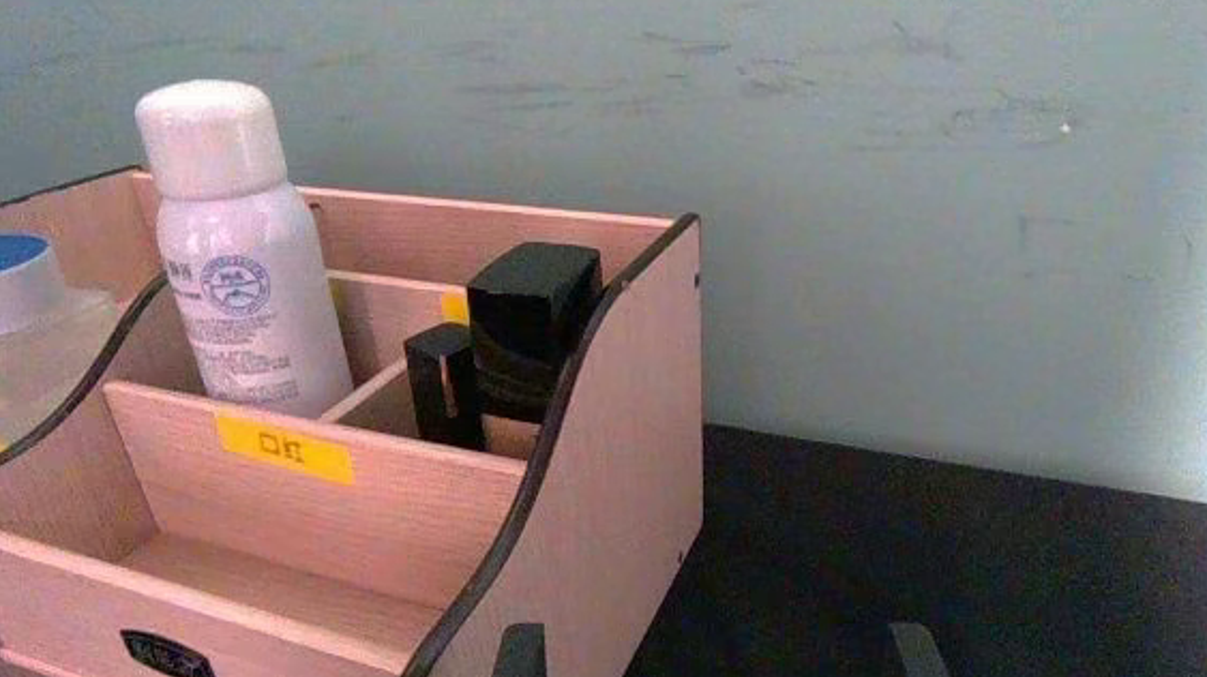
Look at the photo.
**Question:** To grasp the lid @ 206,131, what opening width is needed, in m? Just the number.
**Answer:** 0.035

